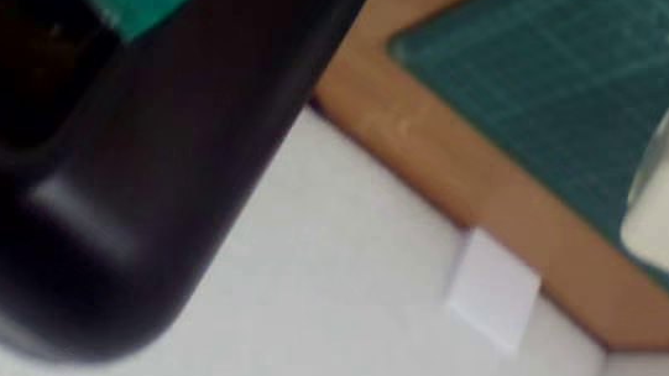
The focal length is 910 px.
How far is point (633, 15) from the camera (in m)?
0.491
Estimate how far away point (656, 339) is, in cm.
78.8
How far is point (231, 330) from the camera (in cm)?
66.6
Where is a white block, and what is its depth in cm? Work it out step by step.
Position in the image: (495, 287)
Endpoints: (457, 262), (528, 318)
Size in pixels = √((528 - 457)² + (318 - 262)²) = 90 px
Physical size ≈ 8.2 cm
Depth = focal length · physical size / size in pixels = 910 · 8.2 / 90 = 82.9 cm
